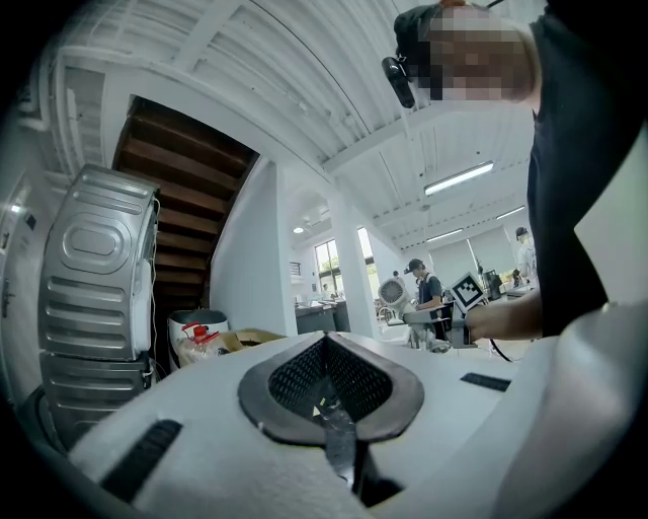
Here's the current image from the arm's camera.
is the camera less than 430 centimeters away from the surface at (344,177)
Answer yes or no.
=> yes
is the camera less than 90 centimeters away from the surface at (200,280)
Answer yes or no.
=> no
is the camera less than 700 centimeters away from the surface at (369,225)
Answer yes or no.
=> yes
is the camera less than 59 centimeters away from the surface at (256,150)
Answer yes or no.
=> no
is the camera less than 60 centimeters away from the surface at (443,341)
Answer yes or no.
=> yes
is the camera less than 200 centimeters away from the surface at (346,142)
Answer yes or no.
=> yes
